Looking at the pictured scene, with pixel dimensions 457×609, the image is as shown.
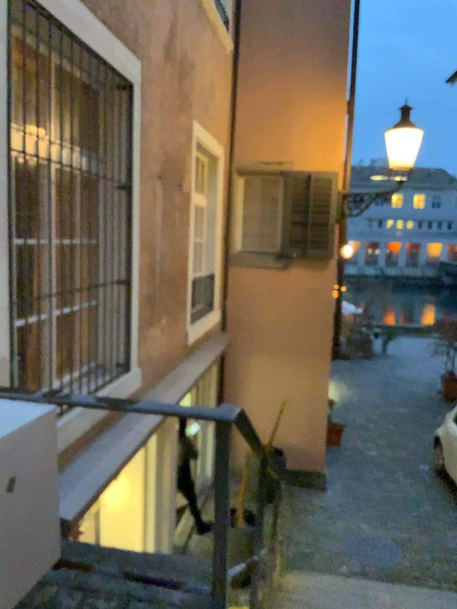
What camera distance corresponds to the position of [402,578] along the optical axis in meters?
4.02

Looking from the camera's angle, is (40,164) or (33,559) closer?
(33,559)

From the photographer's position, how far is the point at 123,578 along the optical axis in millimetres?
1978

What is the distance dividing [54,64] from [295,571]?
3.99 m

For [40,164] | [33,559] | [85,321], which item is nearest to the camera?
[33,559]

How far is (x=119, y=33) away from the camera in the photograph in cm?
339

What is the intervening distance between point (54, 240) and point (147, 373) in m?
1.89

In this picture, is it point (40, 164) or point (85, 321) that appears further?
point (85, 321)

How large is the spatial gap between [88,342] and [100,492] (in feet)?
3.03

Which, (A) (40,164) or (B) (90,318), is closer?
(A) (40,164)

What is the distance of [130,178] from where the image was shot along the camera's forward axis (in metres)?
3.81

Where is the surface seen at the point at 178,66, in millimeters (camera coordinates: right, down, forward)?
(-448, -2115, 4703)

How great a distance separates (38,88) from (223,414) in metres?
2.06

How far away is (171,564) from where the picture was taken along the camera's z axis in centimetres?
202

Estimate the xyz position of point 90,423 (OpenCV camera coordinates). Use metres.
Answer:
(-0.90, 0.82, 3.36)

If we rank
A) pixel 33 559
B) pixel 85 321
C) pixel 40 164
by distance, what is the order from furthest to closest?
pixel 85 321
pixel 40 164
pixel 33 559

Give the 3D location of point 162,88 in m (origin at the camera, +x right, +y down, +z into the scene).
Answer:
(-0.56, -1.78, 4.35)

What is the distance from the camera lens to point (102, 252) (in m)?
3.41

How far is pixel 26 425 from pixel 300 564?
379cm

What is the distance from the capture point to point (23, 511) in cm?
112

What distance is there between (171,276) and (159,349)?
2.39 feet

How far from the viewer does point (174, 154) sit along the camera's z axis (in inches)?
190

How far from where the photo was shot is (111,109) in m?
3.45
